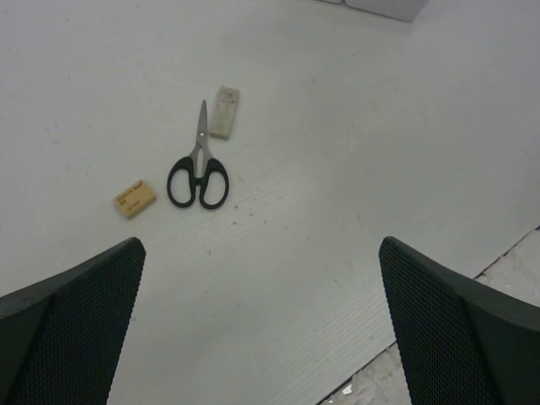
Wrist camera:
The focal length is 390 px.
What distance is the pale eraser near (224, 113) from the camera at (centimeters)?
40 cm
What distance is the tan eraser near (134, 199) from the camera at (centimeters)?
36 cm
What distance is pixel (209, 90) from the camera at (centimeters)?
41 cm
What distance is pixel (494, 284) from the camera at (centimeters)?
38 cm
